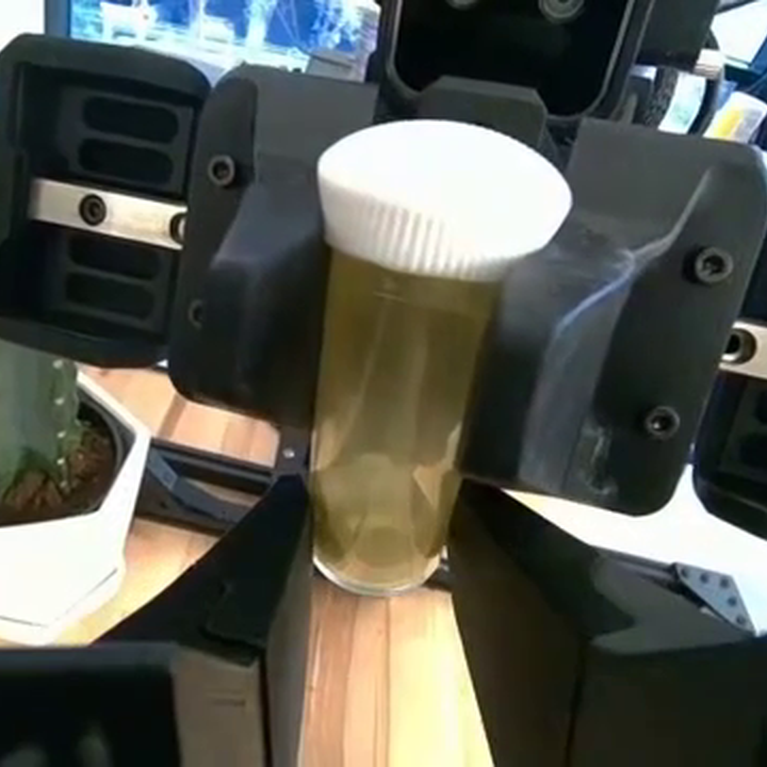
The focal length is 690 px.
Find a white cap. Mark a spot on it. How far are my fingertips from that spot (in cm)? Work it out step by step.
Where the fingertips would meet: at (384, 502), depth ≈ 10.9 cm
White cap: at (444, 201), depth ≈ 7.2 cm
Forward = object depth - fingertip depth = 7.2 - 10.9 = -3.7 cm
Right of the fingertips ≈ 0.3 cm
Down from the fingertips ≈ -3.8 cm
Distance = √(forward² + right² + down²) = √((-3.7)² + 0.3² + (-3.8)²) = 5.3 cm
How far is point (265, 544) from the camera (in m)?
0.079
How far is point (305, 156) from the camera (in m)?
0.121
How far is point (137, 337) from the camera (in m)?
0.136
